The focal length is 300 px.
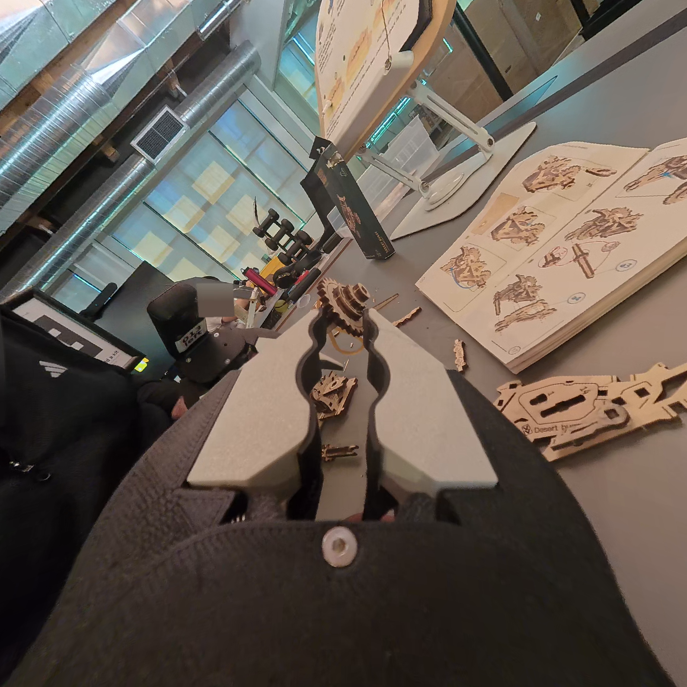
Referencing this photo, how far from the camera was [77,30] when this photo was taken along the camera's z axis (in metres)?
2.128

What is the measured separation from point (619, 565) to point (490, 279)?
186mm

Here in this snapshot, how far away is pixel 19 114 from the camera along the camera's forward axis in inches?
97.53

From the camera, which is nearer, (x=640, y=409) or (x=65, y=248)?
(x=640, y=409)

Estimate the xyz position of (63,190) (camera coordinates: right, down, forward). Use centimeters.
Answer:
(-349.0, -192.1, 374.4)

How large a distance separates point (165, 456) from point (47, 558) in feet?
0.856

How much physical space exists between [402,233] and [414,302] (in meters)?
0.246

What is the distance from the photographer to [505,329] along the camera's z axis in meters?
0.181

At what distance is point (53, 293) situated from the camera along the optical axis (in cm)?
418.6

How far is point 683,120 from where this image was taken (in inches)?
7.56

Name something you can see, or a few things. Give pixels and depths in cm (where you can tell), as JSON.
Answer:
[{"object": "open instruction booklet", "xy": [566, 252], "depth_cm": 18.5}, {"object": "model", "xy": [331, 392], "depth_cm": 30.6}, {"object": "punched wooden sheet", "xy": [585, 407], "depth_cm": 12.6}, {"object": "white stand", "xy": [431, 198], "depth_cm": 48.6}, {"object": "black box", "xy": [346, 206], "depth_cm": 49.1}, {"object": "rubber band", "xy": [350, 343]}]

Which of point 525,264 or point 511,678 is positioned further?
point 525,264

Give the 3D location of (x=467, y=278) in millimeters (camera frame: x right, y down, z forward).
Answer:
(105, -55, 249)

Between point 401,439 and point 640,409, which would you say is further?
point 640,409

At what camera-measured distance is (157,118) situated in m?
3.713

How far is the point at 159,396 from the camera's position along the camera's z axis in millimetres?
402

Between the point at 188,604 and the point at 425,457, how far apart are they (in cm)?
4.9

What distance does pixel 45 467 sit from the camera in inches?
10.13
